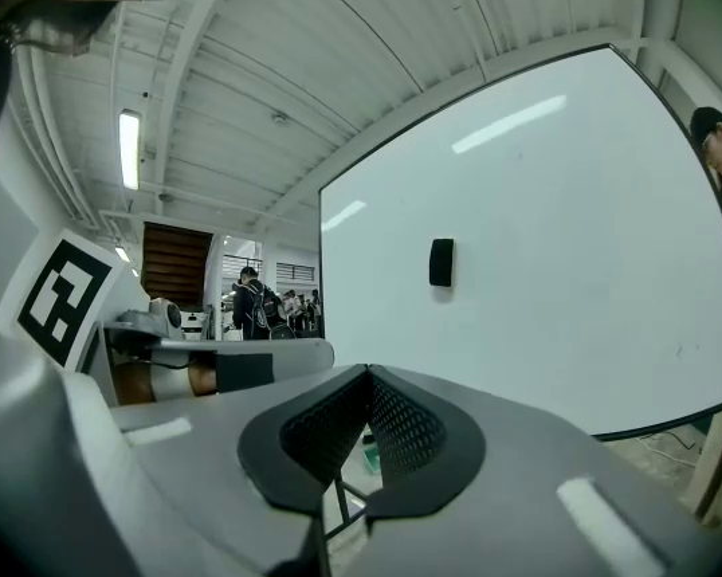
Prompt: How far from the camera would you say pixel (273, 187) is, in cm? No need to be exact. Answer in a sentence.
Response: The estimated depth of pixel (273, 187) from the camera is 235 cm.

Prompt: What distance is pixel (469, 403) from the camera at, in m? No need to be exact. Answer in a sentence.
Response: The estimated depth of pixel (469, 403) from the camera is 0.07 m.

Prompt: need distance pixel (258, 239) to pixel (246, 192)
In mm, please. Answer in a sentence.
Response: Pixel (258, 239) and pixel (246, 192) are 1113 mm apart.

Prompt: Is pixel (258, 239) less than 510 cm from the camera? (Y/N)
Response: Y.

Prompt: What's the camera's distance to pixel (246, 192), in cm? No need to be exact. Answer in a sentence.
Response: From the viewpoint of this photo, pixel (246, 192) is 236 cm away.

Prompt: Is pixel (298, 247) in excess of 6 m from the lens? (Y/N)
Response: N.

